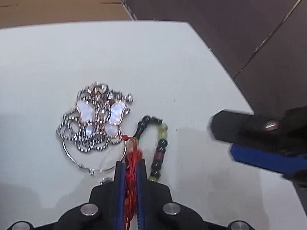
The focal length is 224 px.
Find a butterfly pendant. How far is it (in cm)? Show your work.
Location: (98, 119)
Edges: (66, 113), (120, 123)
Span in the image = √((120 − 66)² + (123 − 113)²) = 55 px
True span ≈ 4.5 cm
Distance from the camera = focal length × true span ÷ span in the image = 224 × 4.5 ÷ 55 = 18.3 cm
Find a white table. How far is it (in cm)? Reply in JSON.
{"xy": [43, 74], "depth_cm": 18.8}
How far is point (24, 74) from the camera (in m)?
0.181
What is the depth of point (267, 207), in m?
0.179
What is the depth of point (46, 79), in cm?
18.6
